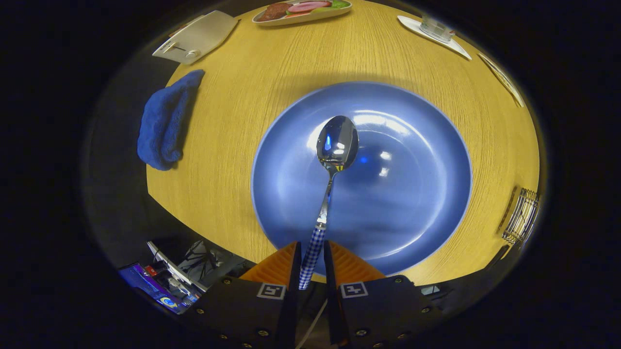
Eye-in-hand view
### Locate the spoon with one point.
[335, 145]

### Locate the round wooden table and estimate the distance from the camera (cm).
[233, 126], 17.0 centimetres

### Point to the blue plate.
[417, 214]

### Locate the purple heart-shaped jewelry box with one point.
not in view

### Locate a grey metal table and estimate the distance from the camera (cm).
no grey metal table visible

